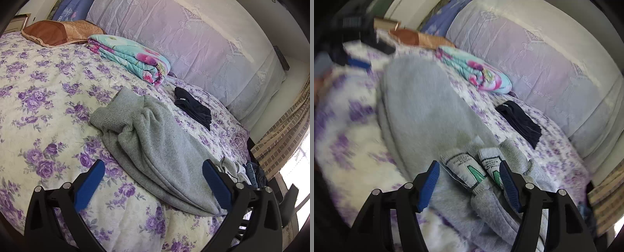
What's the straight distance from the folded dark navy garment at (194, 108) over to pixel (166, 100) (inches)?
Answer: 7.6 inches
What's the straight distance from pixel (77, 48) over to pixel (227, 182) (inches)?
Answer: 24.1 inches
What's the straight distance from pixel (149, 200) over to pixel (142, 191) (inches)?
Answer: 0.6 inches
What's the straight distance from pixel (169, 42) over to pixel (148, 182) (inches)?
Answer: 35.9 inches
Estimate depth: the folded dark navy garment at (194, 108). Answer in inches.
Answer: 23.8 inches
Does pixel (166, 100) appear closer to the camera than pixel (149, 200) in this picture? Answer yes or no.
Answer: no
